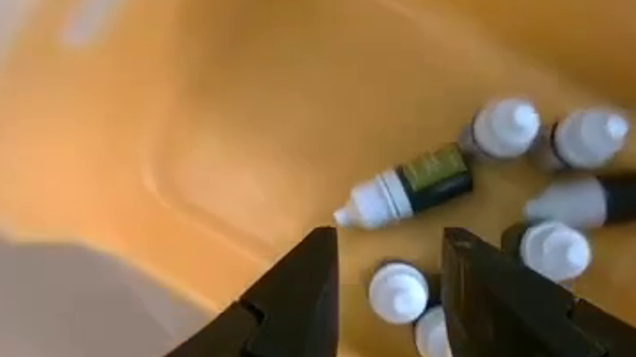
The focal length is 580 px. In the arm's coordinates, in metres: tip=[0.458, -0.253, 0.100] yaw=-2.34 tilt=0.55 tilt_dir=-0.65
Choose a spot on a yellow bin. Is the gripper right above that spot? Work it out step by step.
Yellow bin: at (295, 59)
Where the gripper would land: (389, 252)
Error right in the picture ≈ -0.034 m
Error up in the picture ≈ 0.071 m
Picture right, in the arm's axes = (cos(yaw), sin(yaw)) = (cos(-2.34), sin(-2.34)) = (-0.696, -0.718)
Picture up, in the arm's axes = (-sin(yaw), cos(yaw)) = (0.718, -0.696)
Move = error right × picture right + error up × picture up = -0.034 × (-0.696, -0.718) + 0.071 × (0.718, -0.696) = (0.075, -0.025) m
Goal = tip + move = (0.458, -0.253) + (0.075, -0.025) = (0.533, -0.278) m
Distance to move = √(0.075² + (-0.025)²) = 0.079 m
Lined up (within 0.02 m)? 0.079 ≥ 0.02, so no
